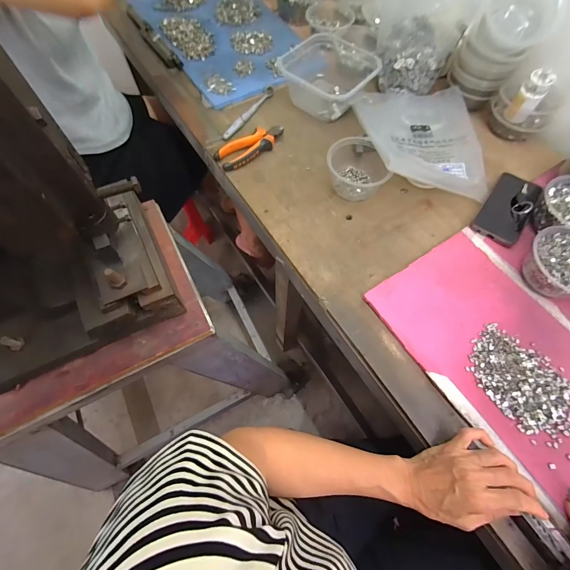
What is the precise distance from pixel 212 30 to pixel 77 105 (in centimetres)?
38.0

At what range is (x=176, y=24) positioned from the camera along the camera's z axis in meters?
0.75

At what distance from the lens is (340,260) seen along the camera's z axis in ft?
1.68

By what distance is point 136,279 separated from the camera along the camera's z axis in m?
0.43

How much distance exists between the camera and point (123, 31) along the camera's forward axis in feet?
2.48

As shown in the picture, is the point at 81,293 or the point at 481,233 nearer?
the point at 81,293

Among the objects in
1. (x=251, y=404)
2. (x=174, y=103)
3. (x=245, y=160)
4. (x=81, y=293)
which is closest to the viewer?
(x=81, y=293)

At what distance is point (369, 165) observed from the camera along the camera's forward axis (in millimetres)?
579

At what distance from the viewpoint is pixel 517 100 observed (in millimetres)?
575

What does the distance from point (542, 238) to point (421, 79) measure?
1.306ft

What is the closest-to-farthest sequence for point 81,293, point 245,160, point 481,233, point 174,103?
1. point 81,293
2. point 481,233
3. point 245,160
4. point 174,103

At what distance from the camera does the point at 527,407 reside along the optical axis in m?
0.40

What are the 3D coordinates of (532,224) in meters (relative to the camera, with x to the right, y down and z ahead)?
(0.425, -0.105, 0.524)

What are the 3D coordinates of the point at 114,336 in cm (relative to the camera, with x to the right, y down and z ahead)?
(-25.9, 7.8, 46.3)

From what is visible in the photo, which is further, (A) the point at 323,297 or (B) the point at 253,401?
(B) the point at 253,401

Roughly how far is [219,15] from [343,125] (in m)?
0.48

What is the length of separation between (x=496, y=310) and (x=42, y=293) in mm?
661

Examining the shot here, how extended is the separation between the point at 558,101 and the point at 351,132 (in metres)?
0.39

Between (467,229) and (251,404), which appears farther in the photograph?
(251,404)

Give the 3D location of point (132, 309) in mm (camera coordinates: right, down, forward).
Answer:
(-222, 36, 443)

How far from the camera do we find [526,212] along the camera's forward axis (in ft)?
1.72

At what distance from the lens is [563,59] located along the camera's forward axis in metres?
0.55

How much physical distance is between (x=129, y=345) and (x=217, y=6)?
88.6 cm
